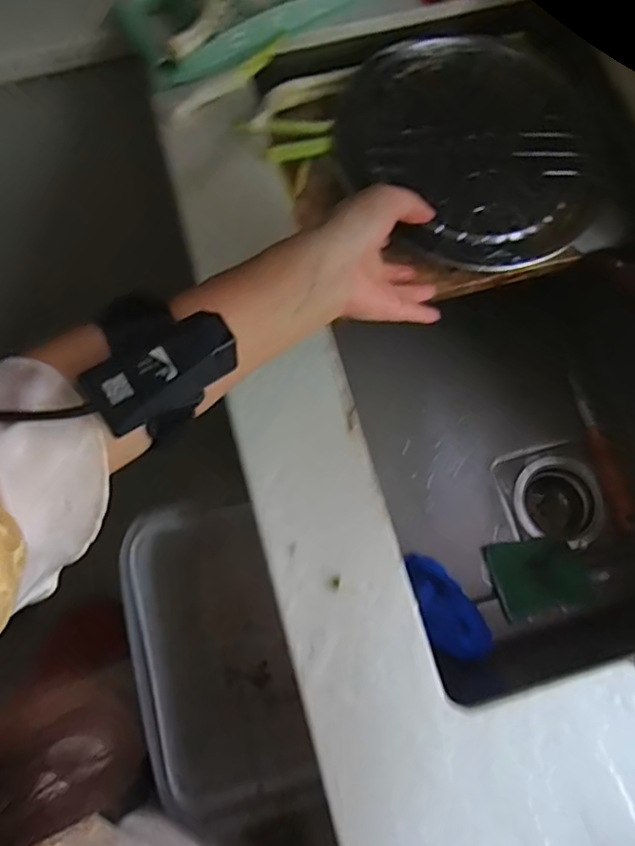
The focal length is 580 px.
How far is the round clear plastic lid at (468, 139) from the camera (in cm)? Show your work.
Opposite edges: (335, 156), (599, 156)
True size ≈ 26.2 cm
Size in pixels = 599 - 335 = 264 px
Distance from the camera = focal length × true size / size in pixels = 580 × 26.2 / 264 = 57.6 cm
